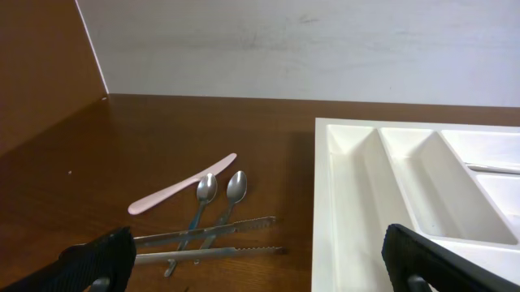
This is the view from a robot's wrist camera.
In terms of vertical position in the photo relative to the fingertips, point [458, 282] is further down.
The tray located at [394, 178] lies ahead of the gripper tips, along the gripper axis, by 7.4 inches.
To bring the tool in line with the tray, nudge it right.
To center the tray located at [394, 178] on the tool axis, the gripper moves 6.1 inches right and 3.7 inches down.
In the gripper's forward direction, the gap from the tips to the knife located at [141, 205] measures 8.0 inches.
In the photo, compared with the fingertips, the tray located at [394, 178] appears higher.
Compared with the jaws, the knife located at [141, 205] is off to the left.
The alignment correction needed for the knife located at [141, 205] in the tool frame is 6.2 inches left and 5.9 inches down.
